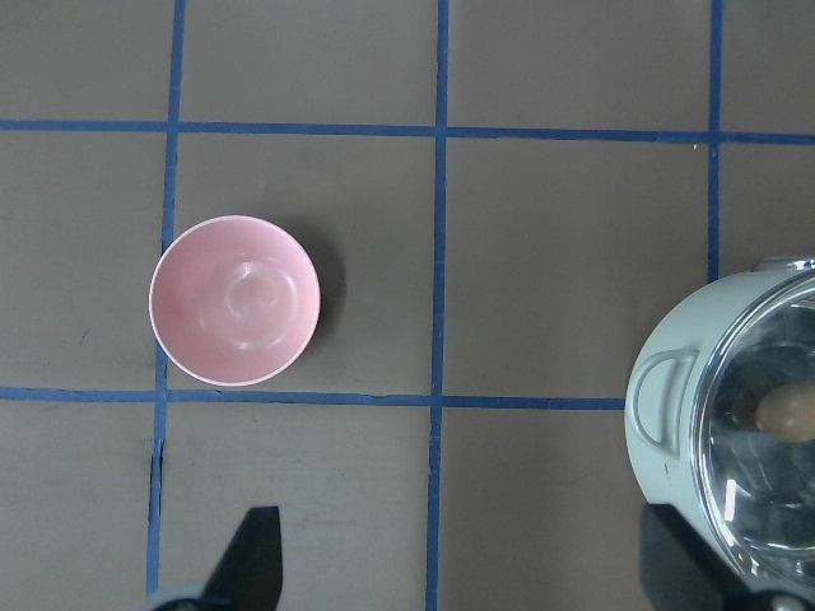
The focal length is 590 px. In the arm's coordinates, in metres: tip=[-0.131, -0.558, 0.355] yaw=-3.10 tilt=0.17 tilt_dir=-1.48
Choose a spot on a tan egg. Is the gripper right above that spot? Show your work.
Tan egg: at (785, 413)
Going straight down, the gripper lands at: (429, 400)
Offset right in the image ≈ 0.262 m
Offset up in the image ≈ -0.006 m
Image right, in the arm's axes = (cos(yaw), sin(yaw)) = (cos(-3.10), sin(-3.10)) = (-0.999, -0.042)
Image up, in the arm's axes = (-sin(yaw), cos(yaw)) = (0.042, -0.999)
Move = offset right * image right + offset up * image up = 0.262 * (-0.999, -0.042) + (-0.006) * (0.042, -0.999) = (-0.262, -0.005) m
Target = tip + move = (-0.131, -0.558) + (-0.262, -0.005) = (-0.393, -0.563) m
Distance to move = sqrt((-0.262)^2 + (-0.005)^2) = 0.262 m
Lined up (within 0.02 m)? 0.262 >= 0.02, so no
